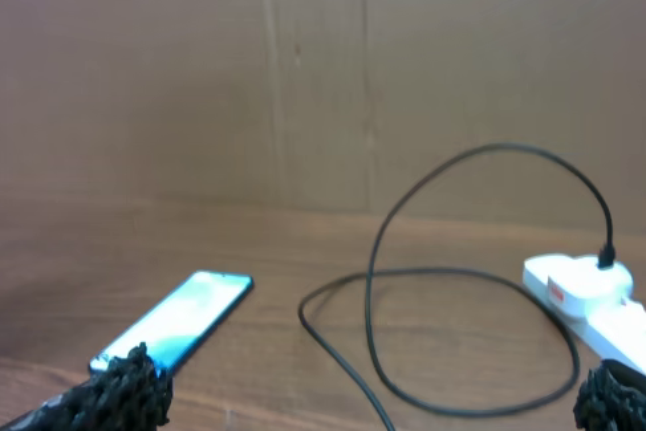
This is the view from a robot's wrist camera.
1. Q: lateral offset of the phone at column 173, row 329 from the end effector's fingertips. [cm] Use signs: + is right.
-19.7
2. My fingers vs the power strip at column 582, row 291: how far apart, left to right? [cm] Count right as positive.
16.9
3. What is the depth gap between the gripper fingertips and the phone at column 173, row 329, along the approach direction only? [cm]
24.8
4. If the end effector travels 40 cm straight along where it's pointed, does it stop short of the power strip at column 582, row 291? Answer yes or no.
No
